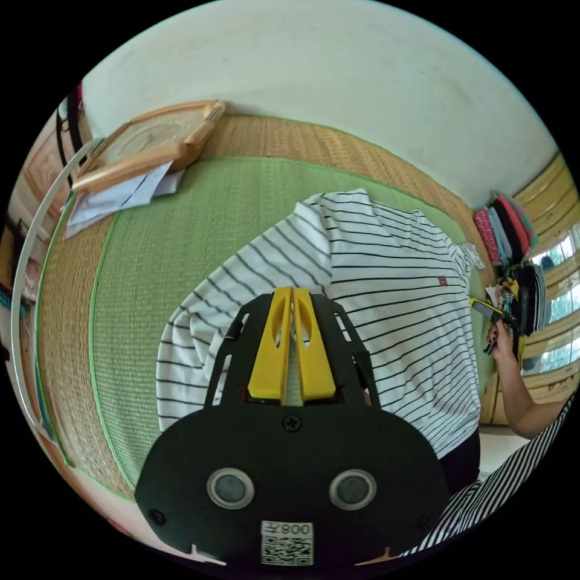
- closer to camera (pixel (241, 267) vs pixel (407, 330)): Pixel (241, 267).
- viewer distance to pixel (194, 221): 0.274 meters.
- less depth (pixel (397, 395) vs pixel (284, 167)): Pixel (397, 395).
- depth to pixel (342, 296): 0.293 meters.
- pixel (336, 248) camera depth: 0.317 meters.
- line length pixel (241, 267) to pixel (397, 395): 0.389 meters.
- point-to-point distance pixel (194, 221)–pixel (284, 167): 0.259 meters.
